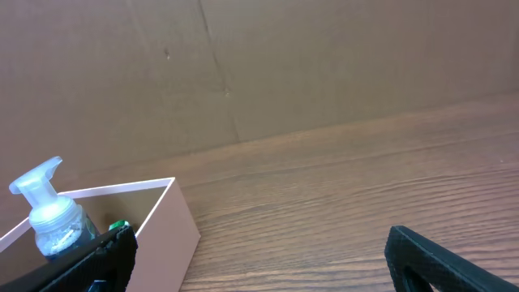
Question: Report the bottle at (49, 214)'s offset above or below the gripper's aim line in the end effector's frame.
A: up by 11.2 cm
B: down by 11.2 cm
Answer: B

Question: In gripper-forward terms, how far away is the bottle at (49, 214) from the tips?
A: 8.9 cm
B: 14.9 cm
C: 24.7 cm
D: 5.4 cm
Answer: B

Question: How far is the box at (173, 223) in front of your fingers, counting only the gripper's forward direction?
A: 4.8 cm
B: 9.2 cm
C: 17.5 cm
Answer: C

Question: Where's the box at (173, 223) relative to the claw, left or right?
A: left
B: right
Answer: A

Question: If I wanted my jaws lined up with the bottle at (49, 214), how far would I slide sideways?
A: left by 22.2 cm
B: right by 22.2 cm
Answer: A

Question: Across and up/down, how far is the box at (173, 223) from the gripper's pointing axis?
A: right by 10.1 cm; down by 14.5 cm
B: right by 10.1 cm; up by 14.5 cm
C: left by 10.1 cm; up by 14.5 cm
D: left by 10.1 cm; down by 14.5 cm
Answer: D

